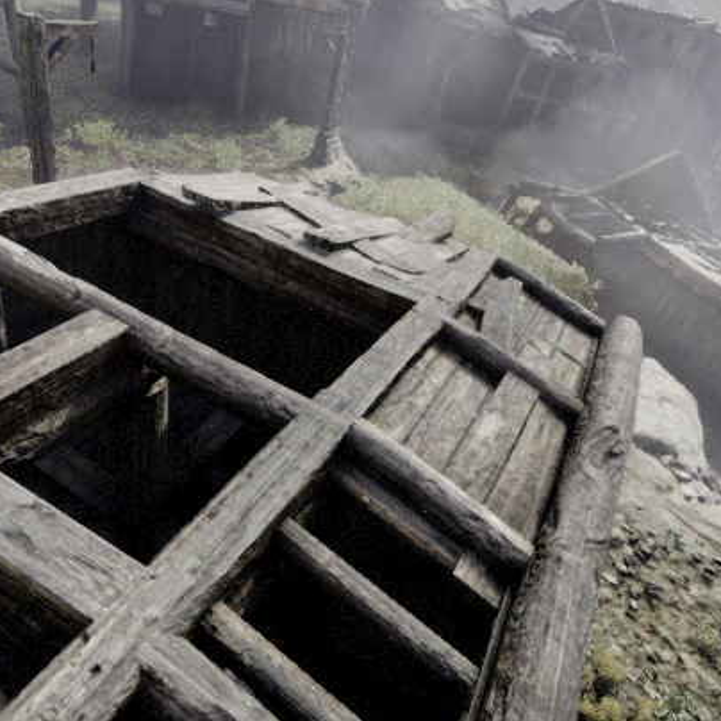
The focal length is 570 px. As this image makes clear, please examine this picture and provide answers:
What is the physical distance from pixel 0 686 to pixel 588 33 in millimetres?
48201

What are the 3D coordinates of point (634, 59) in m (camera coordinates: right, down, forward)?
(20.68, -22.81, 42.49)

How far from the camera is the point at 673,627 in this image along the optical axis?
8.33 meters

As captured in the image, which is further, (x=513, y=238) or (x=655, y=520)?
(x=513, y=238)

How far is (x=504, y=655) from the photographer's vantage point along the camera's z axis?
3743 mm

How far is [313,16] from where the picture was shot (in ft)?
83.4

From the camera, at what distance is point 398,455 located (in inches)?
184

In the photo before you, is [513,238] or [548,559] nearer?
[548,559]

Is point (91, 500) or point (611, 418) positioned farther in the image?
point (91, 500)

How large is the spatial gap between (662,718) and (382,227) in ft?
24.6

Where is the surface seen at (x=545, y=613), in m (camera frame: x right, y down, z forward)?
(1.23, 1.67, 3.88)

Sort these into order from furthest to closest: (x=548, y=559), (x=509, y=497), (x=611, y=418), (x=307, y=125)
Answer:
(x=307, y=125) > (x=611, y=418) > (x=509, y=497) > (x=548, y=559)

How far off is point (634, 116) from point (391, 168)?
21.5 m

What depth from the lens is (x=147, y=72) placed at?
24.7 meters

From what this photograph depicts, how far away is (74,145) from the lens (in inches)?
740

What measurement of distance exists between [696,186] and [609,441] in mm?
29635

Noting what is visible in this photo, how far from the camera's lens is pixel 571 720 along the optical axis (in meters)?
3.44

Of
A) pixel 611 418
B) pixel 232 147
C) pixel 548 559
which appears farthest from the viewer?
pixel 232 147

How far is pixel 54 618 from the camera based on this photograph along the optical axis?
10.7ft

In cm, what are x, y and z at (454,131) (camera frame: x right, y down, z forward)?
(575, -1418, 3465)

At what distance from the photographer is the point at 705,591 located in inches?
354

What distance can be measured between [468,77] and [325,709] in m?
38.4

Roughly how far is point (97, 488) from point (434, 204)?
1629 cm
